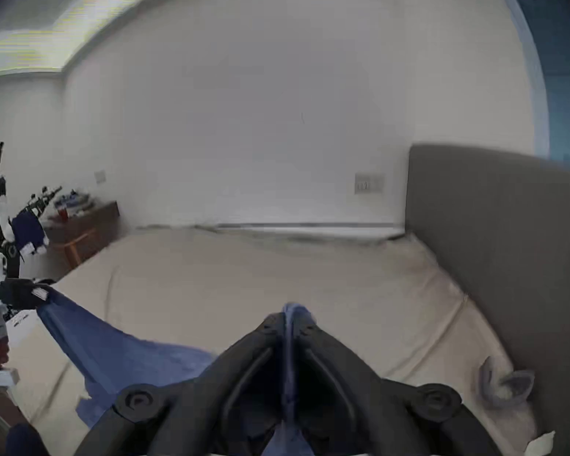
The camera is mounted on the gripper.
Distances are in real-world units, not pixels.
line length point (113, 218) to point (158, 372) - 1.643 meters
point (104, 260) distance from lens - 0.946 meters
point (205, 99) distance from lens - 1.085 meters
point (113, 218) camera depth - 1.426 meters
